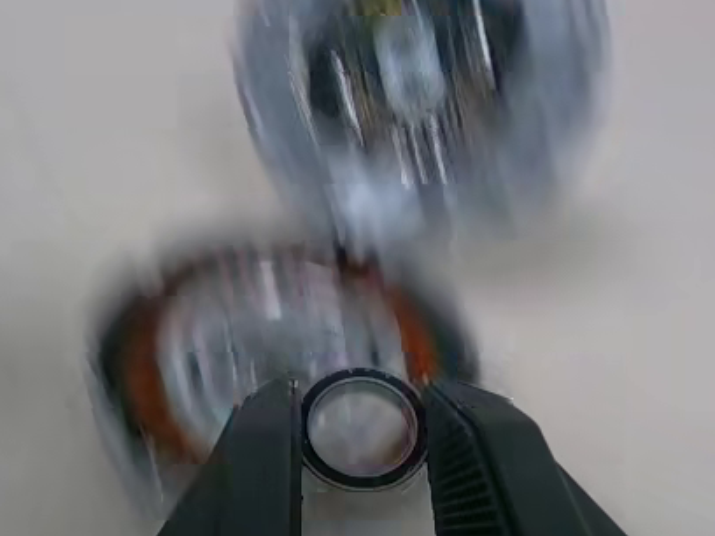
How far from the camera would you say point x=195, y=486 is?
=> 7.6 centimeters from the camera.
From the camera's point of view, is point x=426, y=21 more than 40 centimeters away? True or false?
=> False.
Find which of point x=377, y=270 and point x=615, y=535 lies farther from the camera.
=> Probably point x=377, y=270.
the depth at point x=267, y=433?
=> It's 7.4 centimeters away.
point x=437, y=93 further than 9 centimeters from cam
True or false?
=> True.
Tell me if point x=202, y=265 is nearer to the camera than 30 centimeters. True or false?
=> True.
